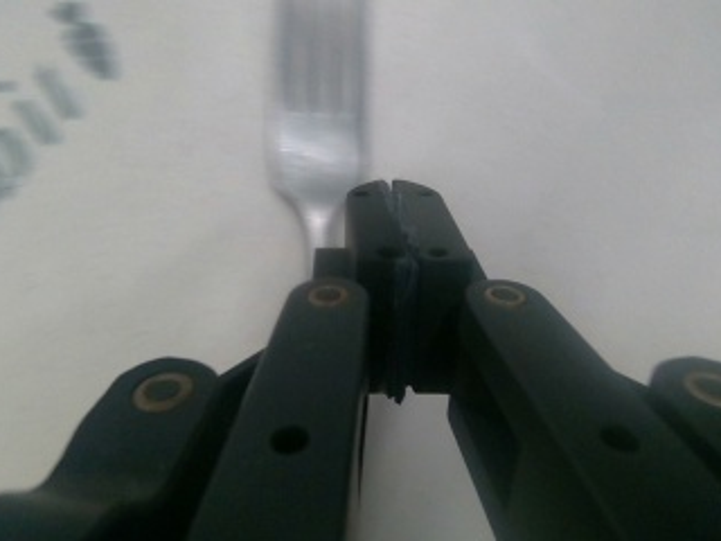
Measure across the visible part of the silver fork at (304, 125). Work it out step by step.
True span ~ 2.3 cm
Edges: (271, 125), (363, 125)
Span in pixels = 363 - 271 = 92 px
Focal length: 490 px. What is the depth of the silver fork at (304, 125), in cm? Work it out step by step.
Distance from the camera = focal length * true span / span in pixels = 490 * 2.3 / 92 = 12.2 cm
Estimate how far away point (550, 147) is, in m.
0.131
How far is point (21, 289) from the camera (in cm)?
11.1
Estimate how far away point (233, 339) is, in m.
0.117
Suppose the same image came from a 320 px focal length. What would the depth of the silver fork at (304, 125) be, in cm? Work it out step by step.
Distance from the camera = focal length * true span / span in pixels = 320 * 2.3 / 92 = 8.0 cm
